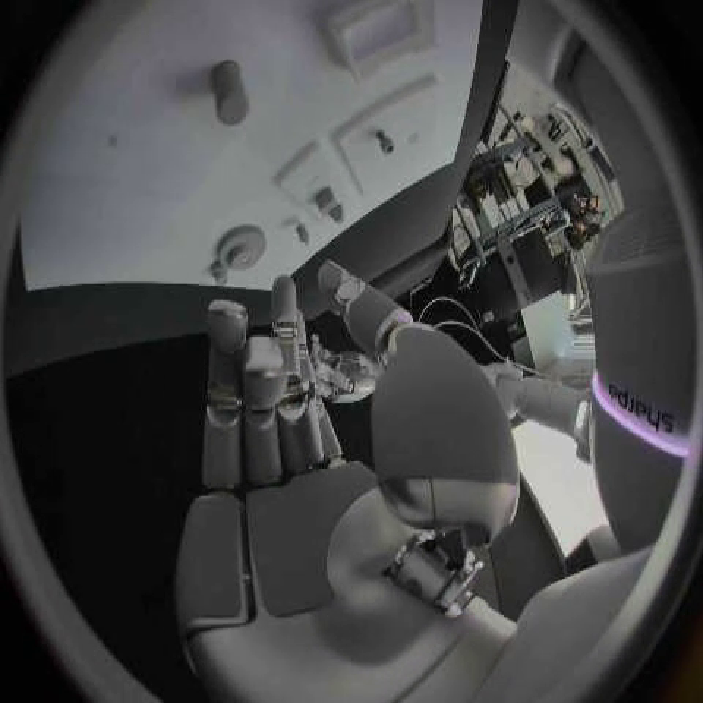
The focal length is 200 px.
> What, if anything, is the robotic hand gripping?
Nothing that can be seen
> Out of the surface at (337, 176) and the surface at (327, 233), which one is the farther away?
The surface at (327, 233).
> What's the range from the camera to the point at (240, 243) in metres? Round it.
0.20 metres.
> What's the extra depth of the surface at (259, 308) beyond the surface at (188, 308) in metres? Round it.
0.19 metres.
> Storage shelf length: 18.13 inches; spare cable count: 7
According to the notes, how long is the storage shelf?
The storage shelf is 18.13 inches long.
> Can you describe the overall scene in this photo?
A grey robotic hand with jointed fingers is seen through a round, fisheye-like view. Beyond the fingers is a pale tabletop with a cylinder, a round disc-like part and a few other small items. A cluttered area with equipment and cables is visible on the right.
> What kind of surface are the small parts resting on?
They are resting on a smooth, pale tabletop.
